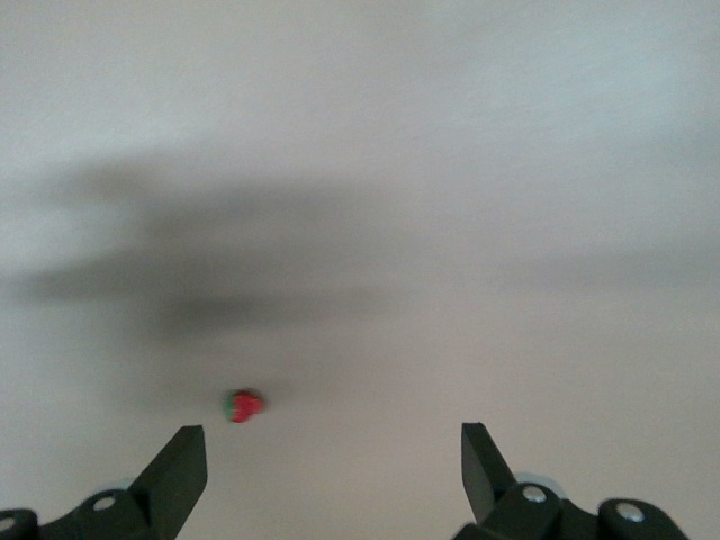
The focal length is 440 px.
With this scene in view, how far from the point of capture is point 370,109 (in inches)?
14.25

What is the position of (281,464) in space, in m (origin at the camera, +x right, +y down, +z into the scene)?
(-0.089, 0.212, 0.478)

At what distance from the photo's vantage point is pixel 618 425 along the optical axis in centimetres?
42.3

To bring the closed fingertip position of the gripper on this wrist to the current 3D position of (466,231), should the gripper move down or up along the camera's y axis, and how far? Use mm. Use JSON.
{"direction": "up", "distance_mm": 95}

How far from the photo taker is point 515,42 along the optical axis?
1.101 ft

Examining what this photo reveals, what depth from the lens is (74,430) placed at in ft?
1.616

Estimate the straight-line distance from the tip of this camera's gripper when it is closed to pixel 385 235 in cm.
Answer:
24.8

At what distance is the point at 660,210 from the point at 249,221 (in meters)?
0.356

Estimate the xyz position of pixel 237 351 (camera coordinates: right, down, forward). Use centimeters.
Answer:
(-12.7, 8.1, 44.2)

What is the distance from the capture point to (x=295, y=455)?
1.552 feet

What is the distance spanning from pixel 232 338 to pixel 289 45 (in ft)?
0.901

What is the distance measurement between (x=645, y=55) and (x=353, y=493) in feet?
1.615

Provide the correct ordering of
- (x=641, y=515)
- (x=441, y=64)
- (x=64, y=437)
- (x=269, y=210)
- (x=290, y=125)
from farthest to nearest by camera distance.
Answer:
(x=64, y=437) → (x=269, y=210) → (x=290, y=125) → (x=441, y=64) → (x=641, y=515)

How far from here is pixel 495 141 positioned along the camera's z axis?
35.9 centimetres

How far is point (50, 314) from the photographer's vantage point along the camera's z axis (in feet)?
1.480

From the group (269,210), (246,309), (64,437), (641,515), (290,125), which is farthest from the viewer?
(64,437)

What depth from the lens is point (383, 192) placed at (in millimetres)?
381

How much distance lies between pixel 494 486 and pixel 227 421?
41.2cm

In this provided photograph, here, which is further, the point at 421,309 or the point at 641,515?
the point at 421,309

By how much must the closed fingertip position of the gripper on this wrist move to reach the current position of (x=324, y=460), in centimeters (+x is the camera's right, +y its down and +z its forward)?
(-3.1, 14.6, 30.8)

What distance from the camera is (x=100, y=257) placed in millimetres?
427

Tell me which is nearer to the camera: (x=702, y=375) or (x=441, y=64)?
(x=441, y=64)

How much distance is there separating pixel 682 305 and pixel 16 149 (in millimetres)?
625

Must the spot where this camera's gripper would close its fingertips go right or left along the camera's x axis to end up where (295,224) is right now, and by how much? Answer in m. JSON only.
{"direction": "left", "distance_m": 0.051}

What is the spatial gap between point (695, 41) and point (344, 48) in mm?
265

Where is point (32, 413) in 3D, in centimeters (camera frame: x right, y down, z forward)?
(-37.6, 16.1, 49.0)

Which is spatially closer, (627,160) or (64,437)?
(627,160)
